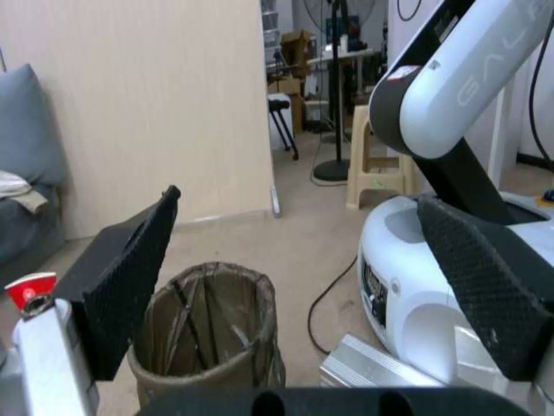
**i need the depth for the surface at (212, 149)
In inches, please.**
The surface at (212, 149) is at a depth of 61.3 inches.

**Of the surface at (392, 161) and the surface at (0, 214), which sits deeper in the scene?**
Measured from the camera, the farther of the surface at (392, 161) and the surface at (0, 214) is the surface at (392, 161).

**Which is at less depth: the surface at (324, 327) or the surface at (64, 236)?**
Between the surface at (324, 327) and the surface at (64, 236), the lens is nearest to the surface at (324, 327).

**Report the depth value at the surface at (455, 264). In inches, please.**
Judging by eye, the surface at (455, 264) is 3.8 inches from the camera.

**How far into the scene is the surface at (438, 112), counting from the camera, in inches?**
The z-distance from the camera to the surface at (438, 112) is 21.0 inches.

